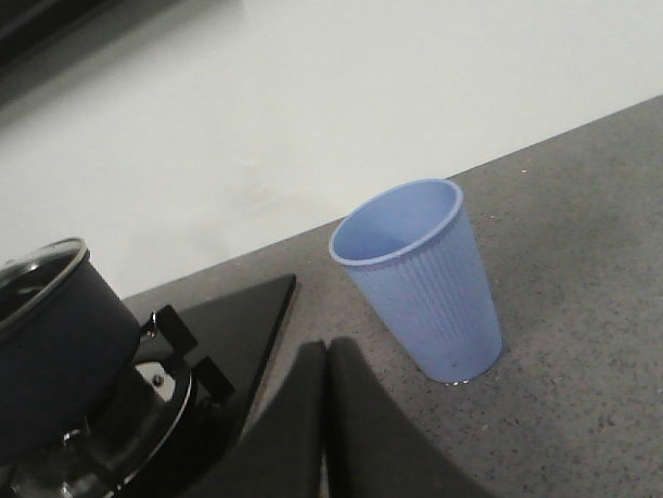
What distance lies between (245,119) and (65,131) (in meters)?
0.22

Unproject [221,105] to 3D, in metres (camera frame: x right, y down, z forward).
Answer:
(-0.119, -0.155, 0.573)

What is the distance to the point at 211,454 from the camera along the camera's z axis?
0.37 m

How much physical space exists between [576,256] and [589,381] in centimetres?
11.1

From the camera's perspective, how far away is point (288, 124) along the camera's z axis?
572mm

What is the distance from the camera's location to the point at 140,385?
445 millimetres

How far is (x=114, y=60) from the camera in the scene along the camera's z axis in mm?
566

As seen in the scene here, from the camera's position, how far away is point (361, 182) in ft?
1.95

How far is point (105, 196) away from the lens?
65.3 cm

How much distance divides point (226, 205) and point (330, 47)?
8.78 inches

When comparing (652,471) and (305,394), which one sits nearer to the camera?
(305,394)

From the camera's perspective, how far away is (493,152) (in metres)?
0.56

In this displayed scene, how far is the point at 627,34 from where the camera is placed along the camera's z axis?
0.48m

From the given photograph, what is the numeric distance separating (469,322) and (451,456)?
7.1 centimetres

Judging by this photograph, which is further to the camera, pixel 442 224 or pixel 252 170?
pixel 252 170

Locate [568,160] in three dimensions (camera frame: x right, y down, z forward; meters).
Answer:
(0.212, -0.080, 0.477)

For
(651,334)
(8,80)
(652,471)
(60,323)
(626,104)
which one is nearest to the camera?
(652,471)

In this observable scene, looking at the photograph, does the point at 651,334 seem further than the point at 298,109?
No

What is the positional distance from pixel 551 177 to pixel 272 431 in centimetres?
45.4

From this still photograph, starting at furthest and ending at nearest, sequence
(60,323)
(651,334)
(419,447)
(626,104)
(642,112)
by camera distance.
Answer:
1. (626,104)
2. (642,112)
3. (60,323)
4. (651,334)
5. (419,447)

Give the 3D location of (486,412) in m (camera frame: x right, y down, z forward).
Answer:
(0.086, 0.091, 0.298)

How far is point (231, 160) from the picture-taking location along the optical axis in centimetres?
60.3
